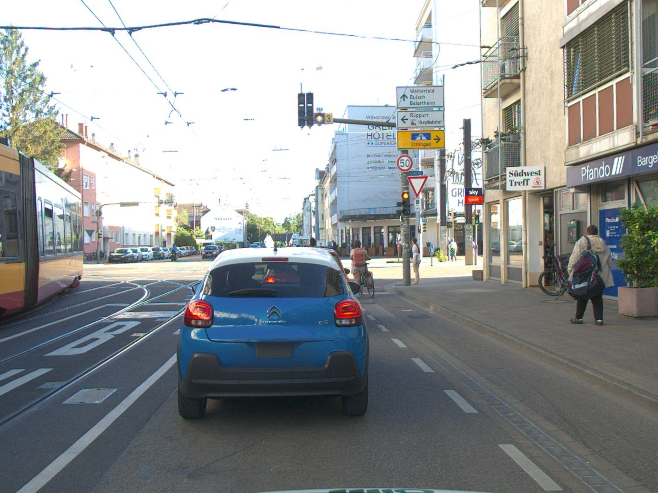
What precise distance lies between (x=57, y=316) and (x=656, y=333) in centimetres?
1170

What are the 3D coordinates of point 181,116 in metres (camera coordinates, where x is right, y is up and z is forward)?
(-4.62, 3.89, 20.88)

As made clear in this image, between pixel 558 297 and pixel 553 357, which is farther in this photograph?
pixel 558 297

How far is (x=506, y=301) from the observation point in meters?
15.2

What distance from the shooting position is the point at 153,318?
14.0m

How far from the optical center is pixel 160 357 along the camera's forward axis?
9.26m

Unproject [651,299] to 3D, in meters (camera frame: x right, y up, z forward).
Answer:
(5.50, -0.87, 11.21)

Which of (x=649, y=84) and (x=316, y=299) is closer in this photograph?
(x=316, y=299)

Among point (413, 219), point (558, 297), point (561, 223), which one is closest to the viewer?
point (558, 297)

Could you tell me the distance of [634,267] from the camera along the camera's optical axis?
11464mm

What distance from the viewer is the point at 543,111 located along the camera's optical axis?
1757cm

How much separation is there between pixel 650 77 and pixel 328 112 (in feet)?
43.8

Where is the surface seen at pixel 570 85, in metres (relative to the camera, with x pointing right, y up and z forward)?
(5.32, 3.39, 14.48)

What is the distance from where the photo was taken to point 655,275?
11.3 metres

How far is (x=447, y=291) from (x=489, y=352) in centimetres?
945

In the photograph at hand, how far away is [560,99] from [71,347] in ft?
41.5

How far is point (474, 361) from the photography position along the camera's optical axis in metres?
8.82

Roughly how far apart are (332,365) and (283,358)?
0.41m

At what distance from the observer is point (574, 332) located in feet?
32.9

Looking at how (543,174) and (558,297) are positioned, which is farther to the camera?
(543,174)

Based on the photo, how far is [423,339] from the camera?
438 inches

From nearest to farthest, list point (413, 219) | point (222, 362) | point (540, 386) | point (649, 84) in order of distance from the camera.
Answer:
1. point (222, 362)
2. point (540, 386)
3. point (649, 84)
4. point (413, 219)

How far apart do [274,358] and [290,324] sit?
306 millimetres
